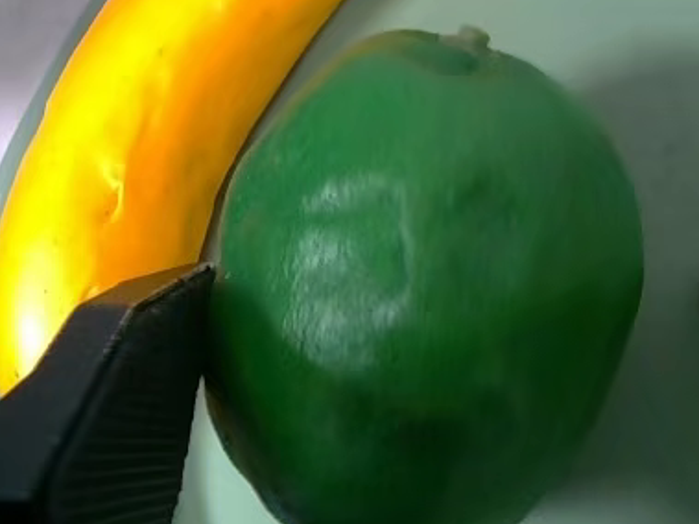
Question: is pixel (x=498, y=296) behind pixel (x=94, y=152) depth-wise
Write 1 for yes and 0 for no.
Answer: 0

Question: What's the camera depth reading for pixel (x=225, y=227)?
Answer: About 0.095 m.

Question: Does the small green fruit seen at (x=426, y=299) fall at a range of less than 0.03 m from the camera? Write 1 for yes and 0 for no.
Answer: 0

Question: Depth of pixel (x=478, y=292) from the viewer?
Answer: That's 0.071 m.

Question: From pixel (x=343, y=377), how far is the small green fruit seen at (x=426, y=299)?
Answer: Around 0.012 m, point to point.

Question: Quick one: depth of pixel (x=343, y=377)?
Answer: 0.075 m or so.

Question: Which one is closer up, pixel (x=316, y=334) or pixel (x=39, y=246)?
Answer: Pixel (x=316, y=334) is nearer the lens.

